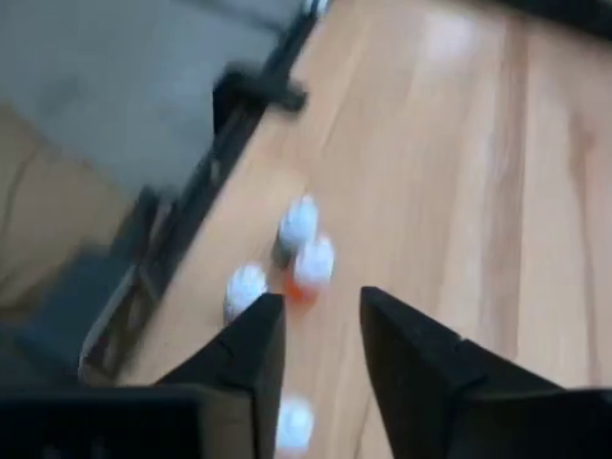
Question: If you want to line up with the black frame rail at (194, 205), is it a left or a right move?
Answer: left

